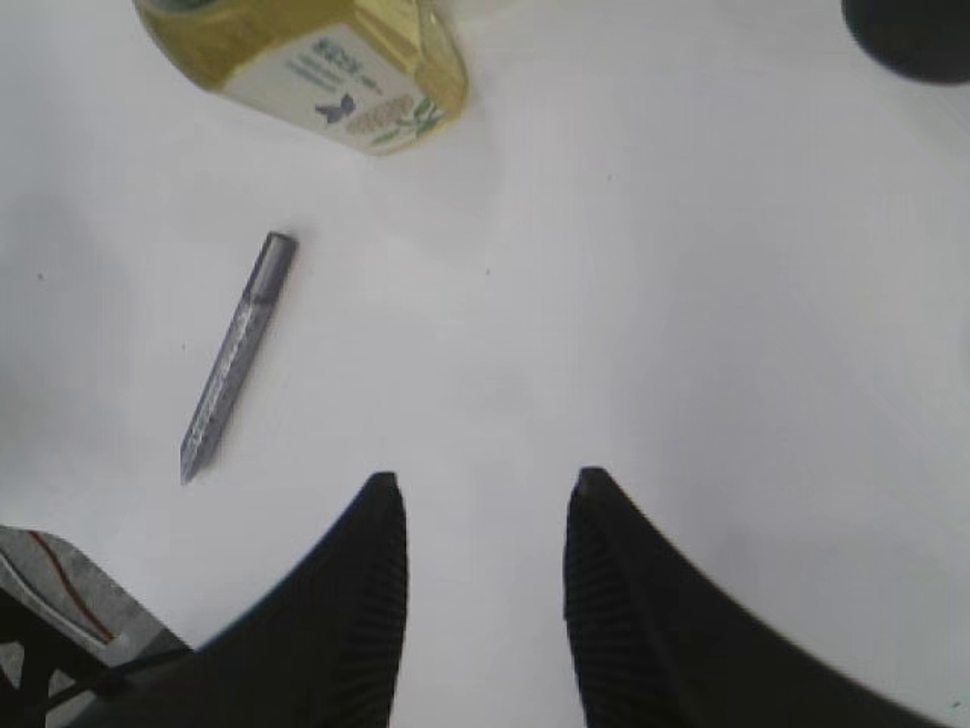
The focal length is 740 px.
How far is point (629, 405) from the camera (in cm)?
30.8
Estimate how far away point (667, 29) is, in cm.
29.9
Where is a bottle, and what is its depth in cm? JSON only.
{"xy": [326, 62], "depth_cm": 22.4}
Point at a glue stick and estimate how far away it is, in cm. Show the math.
Location: (235, 357)
Opposite edges: (185, 482), (286, 233)
Size in the image = sqrt((286 - 185)**2 + (482 - 233)**2) = 269 px
Actual size ~ 12.9 cm
Depth = focal length * actual size / size in the image = 740 * 12.9 / 269 = 35.5 cm
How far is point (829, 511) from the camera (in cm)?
28.9
